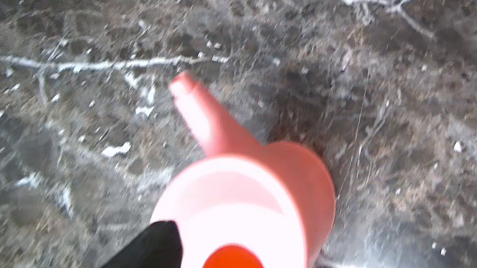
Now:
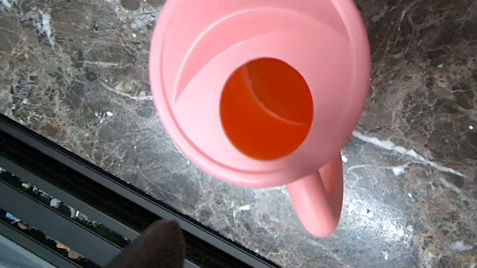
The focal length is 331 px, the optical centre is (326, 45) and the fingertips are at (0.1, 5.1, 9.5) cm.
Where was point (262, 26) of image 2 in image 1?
[230, 217]
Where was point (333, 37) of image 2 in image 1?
[282, 224]
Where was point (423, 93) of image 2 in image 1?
[387, 218]
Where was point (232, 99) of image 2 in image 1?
out of view
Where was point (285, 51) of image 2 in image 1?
[247, 238]
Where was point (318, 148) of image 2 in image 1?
out of view
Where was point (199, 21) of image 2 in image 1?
[184, 216]
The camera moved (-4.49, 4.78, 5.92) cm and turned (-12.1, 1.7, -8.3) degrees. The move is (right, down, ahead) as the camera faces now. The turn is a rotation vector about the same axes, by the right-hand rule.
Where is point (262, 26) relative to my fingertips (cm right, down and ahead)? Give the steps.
Match in image 1: (230, 217)
Lens distortion: small, but non-square pixels can throw off triangulation
Depth by eye ≈ 13.3 cm
Right of the camera = (x − centre x) × depth / focal length = (262 − 326) × 13.3 / 331 = -2.6 cm
Down from the camera = (y − centre y) × depth / focal length = (26 − 45) × 13.3 / 331 = -0.8 cm
Offset = (right, down, depth) − fingertips = (-2.6, -0.8, 13.3) − (0.1, 5.1, 9.5) = (-2.7, -5.9, 3.8) cm
Would closing now pinch that exact spot? no
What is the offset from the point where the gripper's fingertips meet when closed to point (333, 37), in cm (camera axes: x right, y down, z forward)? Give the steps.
Match in image 1: (282, 224)
Lens distortion: small, but non-square pixels can throw off triangulation
Depth by eye ≈ 13.0 cm
Right of the camera = (x − centre x) × depth / focal length = (333 − 326) × 13.0 / 331 = 0.3 cm
Down from the camera = (y − centre y) × depth / focal length = (37 − 45) × 13.0 / 331 = -0.3 cm
Offset = (right, down, depth) − fingertips = (0.3, -0.3, 13.0) − (0.1, 5.1, 9.5) = (0.2, -5.4, 3.5) cm
Would closing now pinch that exact spot? no
